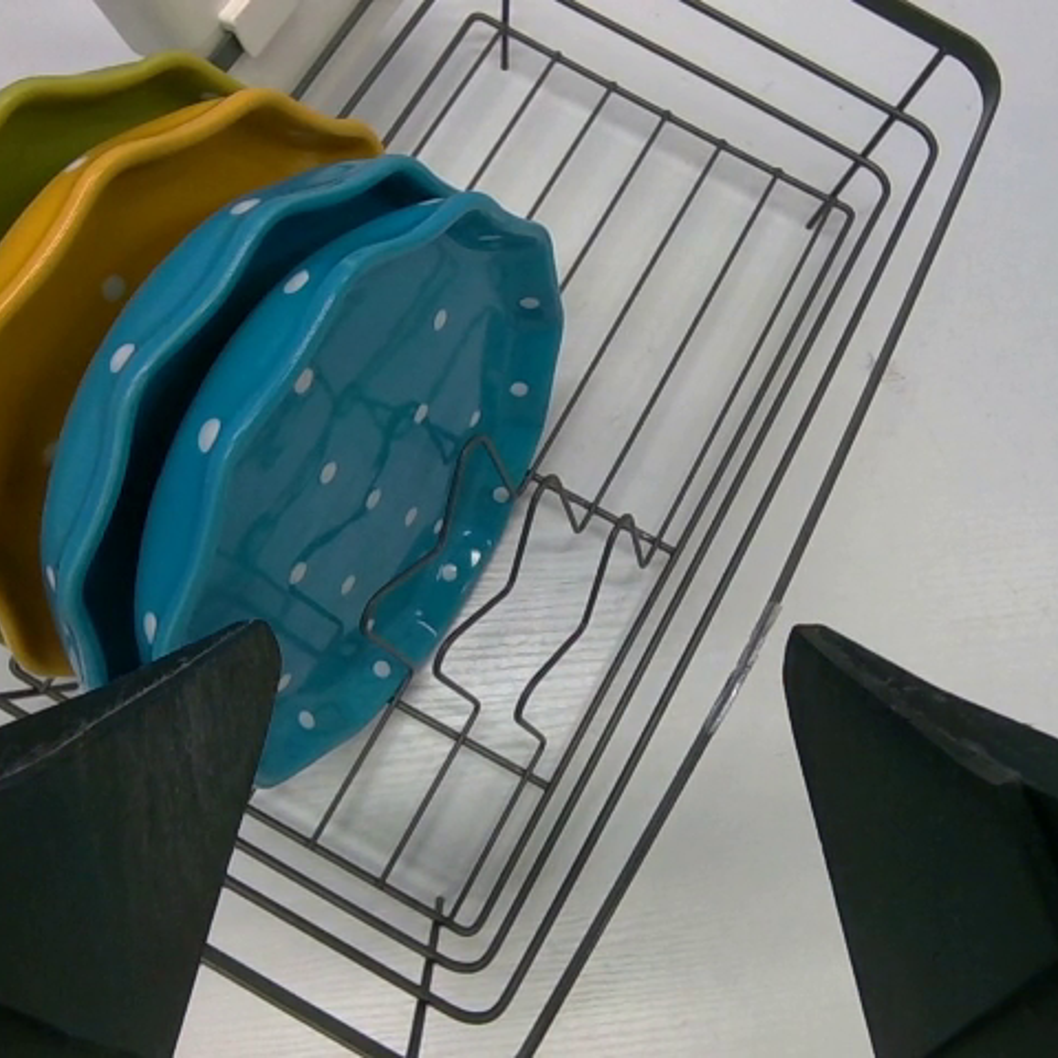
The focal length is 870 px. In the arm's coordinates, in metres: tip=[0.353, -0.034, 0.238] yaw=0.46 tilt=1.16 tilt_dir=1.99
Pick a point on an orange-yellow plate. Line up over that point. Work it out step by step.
Orange-yellow plate: pixel (54, 285)
Where the gripper would land: (496, 724)
Error right in the picture ≈ -0.109 m
Error up in the picture ≈ 0.084 m
Picture right, in the arm's axes = (cos(yaw), sin(yaw)) = (cos(0.46), sin(0.46)) = (0.896, 0.444)
Picture up, in the arm's axes = (-sin(yaw), cos(yaw)) = (-0.444, 0.896)
Move = error right * picture right + error up * picture up = -0.109 * (0.896, 0.444) + 0.084 * (-0.444, 0.896) = (-0.135, 0.027) m
New position = tip + move = (0.353, -0.034) + (-0.135, 0.027) = (0.218, -0.007) m
Length of the move = sqrt((-0.135)^2 + 0.027^2) = 0.138 m
Lined up before moving (within 0.02 m)? 0.138 >= 0.02, so no
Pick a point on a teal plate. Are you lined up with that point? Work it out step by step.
Teal plate: pixel (406, 347)
Where the gripper would land: (496, 724)
Error right in the picture ≈ -0.033 m
Error up in the picture ≈ 0.100 m
Picture right, in the arm's axes = (cos(yaw), sin(yaw)) = (cos(0.46), sin(0.46)) = (0.896, 0.444)
Picture up, in the arm's axes = (-sin(yaw), cos(yaw)) = (-0.444, 0.896)
Move = error right * picture right + error up * picture up = -0.033 * (0.896, 0.444) + 0.100 * (-0.444, 0.896) = (-0.074, 0.075) m
New position = tip + move = (0.353, -0.034) + (-0.074, 0.075) = (0.279, 0.041) m
Length of the move = sqrt((-0.074)^2 + 0.075^2) = 0.105 m
Lined up (within 0.02 m)? 0.105 >= 0.02, so no
